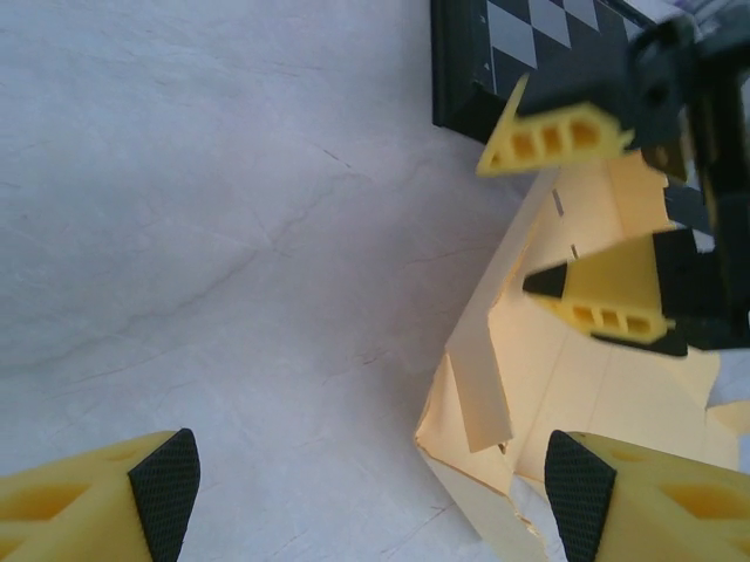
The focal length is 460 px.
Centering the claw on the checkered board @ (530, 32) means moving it 0.113 m to the right and 0.090 m up.
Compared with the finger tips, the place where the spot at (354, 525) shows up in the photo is lower.
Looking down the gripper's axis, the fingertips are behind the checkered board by 0.295 m.
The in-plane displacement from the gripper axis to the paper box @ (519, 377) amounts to 0.087 m to the right and 0.094 m down.
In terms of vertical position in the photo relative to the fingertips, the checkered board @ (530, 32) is further up.
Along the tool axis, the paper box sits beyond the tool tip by 0.147 m.
